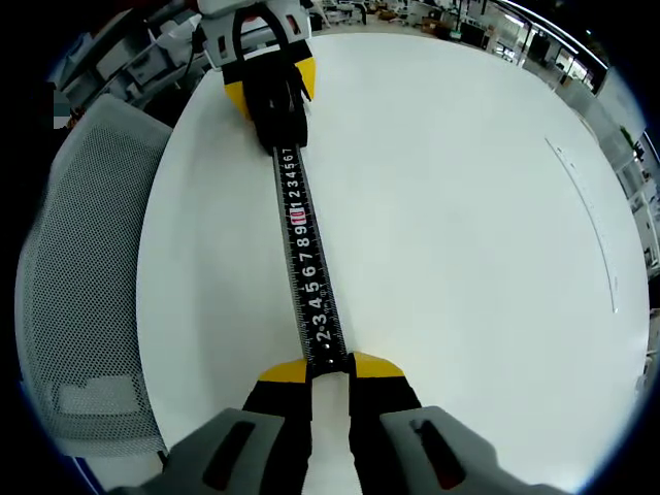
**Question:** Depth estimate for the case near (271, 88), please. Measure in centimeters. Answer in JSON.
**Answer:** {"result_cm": 12.3}

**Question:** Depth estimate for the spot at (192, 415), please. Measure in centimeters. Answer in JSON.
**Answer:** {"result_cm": 11.3}

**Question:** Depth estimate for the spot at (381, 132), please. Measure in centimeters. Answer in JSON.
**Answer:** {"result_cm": 18.1}

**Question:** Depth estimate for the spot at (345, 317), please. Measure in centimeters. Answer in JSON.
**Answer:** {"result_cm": 13.3}

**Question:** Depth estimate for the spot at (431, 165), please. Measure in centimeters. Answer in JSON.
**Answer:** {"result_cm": 16.5}

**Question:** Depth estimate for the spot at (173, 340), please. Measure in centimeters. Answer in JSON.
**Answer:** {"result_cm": 13.4}

